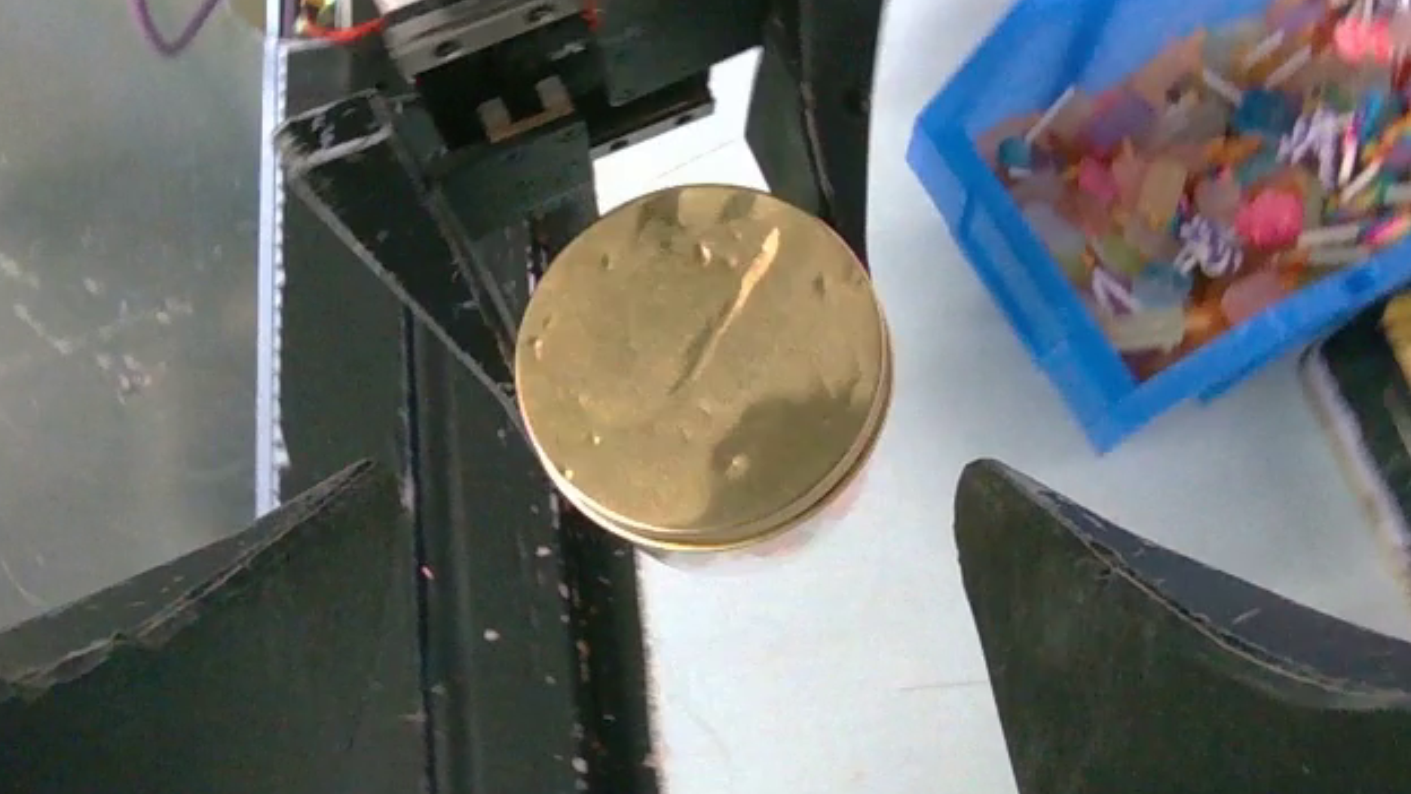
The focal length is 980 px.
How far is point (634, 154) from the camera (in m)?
0.462
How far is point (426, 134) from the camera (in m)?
0.199
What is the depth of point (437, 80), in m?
0.201
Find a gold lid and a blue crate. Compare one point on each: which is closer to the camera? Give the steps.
Gold lid: at (706, 333), depth ~ 21.3 cm
Blue crate: at (1086, 28), depth ~ 37.5 cm
Comparison: 21.3 < 37.5
Answer: gold lid
